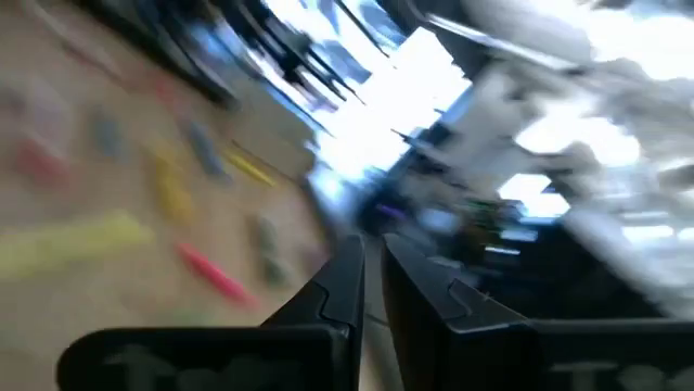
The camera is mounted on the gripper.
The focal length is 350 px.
(1) Nudging the pink dry-erase marker at pixel (230, 287) sideways with fingers on its right side in the camera's view: away from the gripper or toward the gripper?
Solution: away from the gripper
(2) Counting items across the picture from one side, which side, left or right, should you count from for the yellow marker at pixel (37, 250) to be counted before the pink dry-erase marker at pixel (230, 287)?
Solution: left
(3) Swiping the yellow marker at pixel (37, 250) away from the gripper: left or right, from the camera's view?
Solution: left
